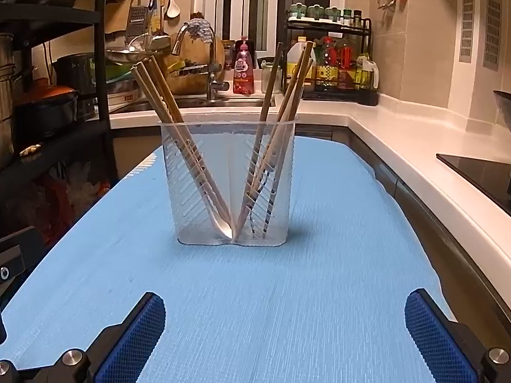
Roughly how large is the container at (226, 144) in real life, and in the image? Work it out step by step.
Physical span ~ 14.6 cm
Opposite edges: (167, 182), (291, 183)
Span in pixels = sqrt((291 - 167)**2 + (183 - 182)**2) = 124 px
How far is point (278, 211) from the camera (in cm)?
35.0
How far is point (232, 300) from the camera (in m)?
0.28
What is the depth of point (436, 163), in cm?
52.6
